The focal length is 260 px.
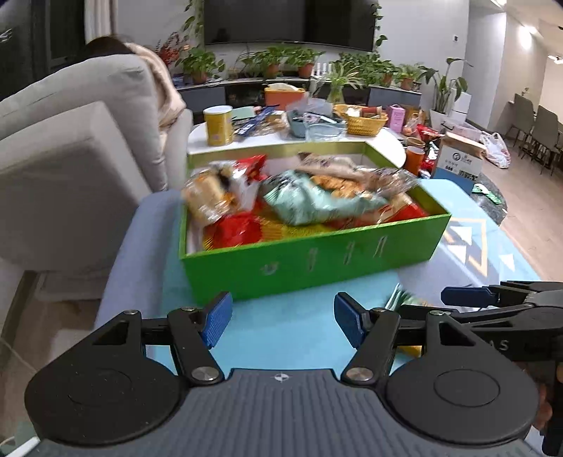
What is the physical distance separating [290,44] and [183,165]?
1.955m

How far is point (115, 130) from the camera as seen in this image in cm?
30.8

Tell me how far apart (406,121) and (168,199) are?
2.523 meters

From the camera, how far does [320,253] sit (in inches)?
9.01

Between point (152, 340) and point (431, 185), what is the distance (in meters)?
0.497

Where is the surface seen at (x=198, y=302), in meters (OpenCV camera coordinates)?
(-0.077, 0.061, 0.231)

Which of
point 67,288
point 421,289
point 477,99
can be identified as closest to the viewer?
point 421,289

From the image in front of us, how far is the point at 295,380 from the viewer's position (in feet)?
0.192

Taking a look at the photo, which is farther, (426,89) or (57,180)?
(426,89)

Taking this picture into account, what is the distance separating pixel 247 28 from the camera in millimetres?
1715

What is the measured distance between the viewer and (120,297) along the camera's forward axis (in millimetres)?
236

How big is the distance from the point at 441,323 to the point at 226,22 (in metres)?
2.446

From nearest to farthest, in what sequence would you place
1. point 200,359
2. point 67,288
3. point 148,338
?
point 200,359
point 148,338
point 67,288

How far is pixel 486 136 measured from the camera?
6.737 feet

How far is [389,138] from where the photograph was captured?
885 mm

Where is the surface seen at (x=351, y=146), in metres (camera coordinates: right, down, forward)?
(0.111, -0.142, 0.391)

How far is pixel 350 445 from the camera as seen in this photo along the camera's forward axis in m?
0.037

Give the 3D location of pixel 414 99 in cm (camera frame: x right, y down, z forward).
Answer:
(139.2, -142.6, 223.0)

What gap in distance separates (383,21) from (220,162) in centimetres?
277.0

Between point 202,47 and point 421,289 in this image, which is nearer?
point 421,289

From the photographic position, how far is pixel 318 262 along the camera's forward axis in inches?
9.24

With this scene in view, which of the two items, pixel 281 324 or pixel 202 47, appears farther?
pixel 202 47

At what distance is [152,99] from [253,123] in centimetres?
50.1
